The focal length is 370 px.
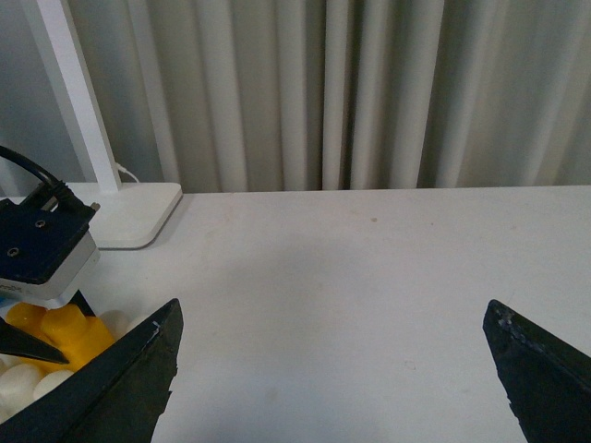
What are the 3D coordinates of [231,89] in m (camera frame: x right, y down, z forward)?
(-0.091, -0.192, 0.515)

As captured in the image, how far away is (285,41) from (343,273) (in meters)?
0.324

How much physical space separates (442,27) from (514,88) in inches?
6.01

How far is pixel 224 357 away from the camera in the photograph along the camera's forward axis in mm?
297

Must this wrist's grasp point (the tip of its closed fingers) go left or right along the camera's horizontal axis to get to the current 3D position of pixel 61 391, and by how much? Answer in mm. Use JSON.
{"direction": "left", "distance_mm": 50}

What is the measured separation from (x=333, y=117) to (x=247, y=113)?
0.132 meters

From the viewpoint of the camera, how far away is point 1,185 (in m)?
0.590

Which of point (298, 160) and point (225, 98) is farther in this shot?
point (298, 160)

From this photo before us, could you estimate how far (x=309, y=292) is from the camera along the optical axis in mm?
365

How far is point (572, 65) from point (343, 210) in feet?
1.195

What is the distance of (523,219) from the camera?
1.590 ft

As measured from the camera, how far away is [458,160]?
22.00 inches

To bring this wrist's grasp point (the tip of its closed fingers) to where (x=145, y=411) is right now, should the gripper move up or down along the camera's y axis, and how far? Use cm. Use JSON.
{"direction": "down", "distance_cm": 1.8}

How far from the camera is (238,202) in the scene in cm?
53.1

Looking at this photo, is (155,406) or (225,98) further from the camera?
(225,98)

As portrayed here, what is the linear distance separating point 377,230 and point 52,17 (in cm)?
44.0

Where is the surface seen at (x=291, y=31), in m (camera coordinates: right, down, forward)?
(-0.006, -0.257, 0.484)

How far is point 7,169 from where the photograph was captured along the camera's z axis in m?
0.576

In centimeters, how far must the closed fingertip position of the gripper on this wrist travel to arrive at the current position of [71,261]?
18.3

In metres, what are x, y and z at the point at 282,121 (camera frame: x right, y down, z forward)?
(-0.021, -0.160, 0.561)

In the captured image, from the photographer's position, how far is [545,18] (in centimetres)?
48.7

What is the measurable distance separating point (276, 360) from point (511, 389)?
0.228 m

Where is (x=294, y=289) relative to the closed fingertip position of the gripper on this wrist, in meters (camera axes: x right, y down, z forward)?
(-0.010, 0.041, 0.269)

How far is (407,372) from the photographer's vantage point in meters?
0.283

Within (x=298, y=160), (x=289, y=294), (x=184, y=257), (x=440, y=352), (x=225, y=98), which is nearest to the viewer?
(x=440, y=352)

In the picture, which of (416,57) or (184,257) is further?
(416,57)

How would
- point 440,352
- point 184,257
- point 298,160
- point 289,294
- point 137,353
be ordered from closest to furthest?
point 137,353, point 440,352, point 289,294, point 184,257, point 298,160
